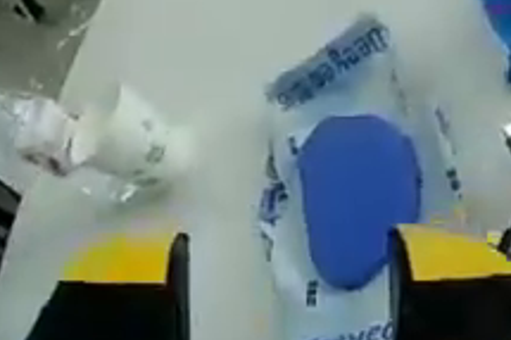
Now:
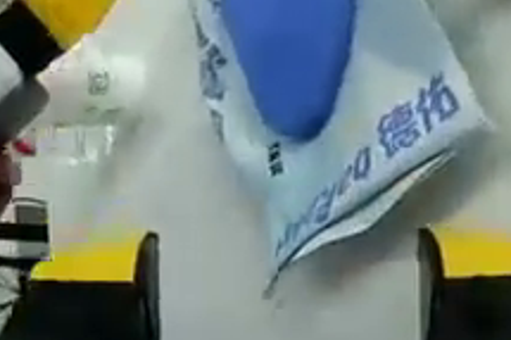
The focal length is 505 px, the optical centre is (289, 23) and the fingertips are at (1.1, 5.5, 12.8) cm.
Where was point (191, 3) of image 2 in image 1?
[269, 135]
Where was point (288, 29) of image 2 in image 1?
[355, 208]
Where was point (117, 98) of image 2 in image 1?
[164, 169]
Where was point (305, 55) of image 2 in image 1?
[362, 233]
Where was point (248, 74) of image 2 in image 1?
[308, 223]
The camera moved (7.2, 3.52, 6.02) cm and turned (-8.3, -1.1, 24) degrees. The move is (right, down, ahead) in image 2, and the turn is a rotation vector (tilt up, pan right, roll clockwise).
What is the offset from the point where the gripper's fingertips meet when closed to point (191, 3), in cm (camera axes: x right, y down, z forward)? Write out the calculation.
Match in image 1: (269, 135)
Lens distortion: small
Corrected for the turn = (269, 135) rotated by (8.3, 1.1, -24) degrees = (310, 59)
Parallax in x = 310 − 191 = 119 px
Pixels from centre = 310 − 289 = 21 px
Depth = (focal length × move right − pixels from centre × move ahead) / parallax = (505 × 7.2 − 21 × 6.02) / 119 = (3636 − 126.42) / 119 = 3509.58 / 119 = 29.5 cm
Right of the camera = (x − centre x) × depth / focal length = (191 − 289) × 29.5 / 505 = -5.7 cm
Down from the camera = (y − centre y) × depth / focal length = (3 − 23) × 29.5 / 505 = -1.2 cm
From the fingertips = (right, down, depth) − fingertips = (-5.7, -1.2, 29.5) − (1.1, 5.5, 12.8) = (-6.8, -6.7, 16.7) cm
Between the fingers? no
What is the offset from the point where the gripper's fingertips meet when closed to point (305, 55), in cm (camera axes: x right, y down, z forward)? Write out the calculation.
Match in image 1: (362, 233)
Lens distortion: too large to triangulate
Depth by eye ≈ 19.4 cm
Right of the camera = (x − centre x) × depth / focal length = (305 − 289) × 19.4 / 505 = 0.6 cm
Down from the camera = (y − centre y) × depth / focal length = (55 − 23) × 19.4 / 505 = 1.2 cm
From the fingertips = (right, down, depth) − fingertips = (0.6, 1.2, 19.4) − (1.1, 5.5, 12.8) = (-0.5, -4.3, 6.6) cm
Between the fingers? no
